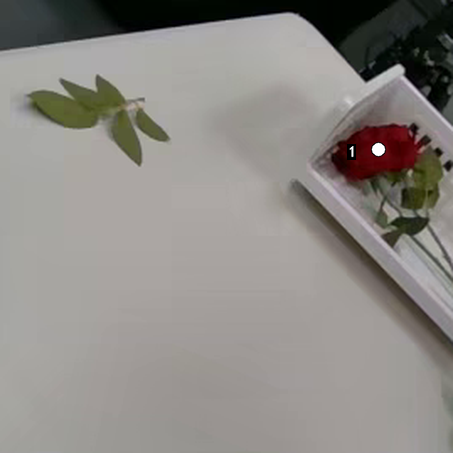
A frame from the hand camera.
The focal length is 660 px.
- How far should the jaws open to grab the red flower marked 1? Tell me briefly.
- roughly 0.067 metres
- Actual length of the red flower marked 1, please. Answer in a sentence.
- That's around 0.121 metres.
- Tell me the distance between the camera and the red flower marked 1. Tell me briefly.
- Depth: 0.857 metres.
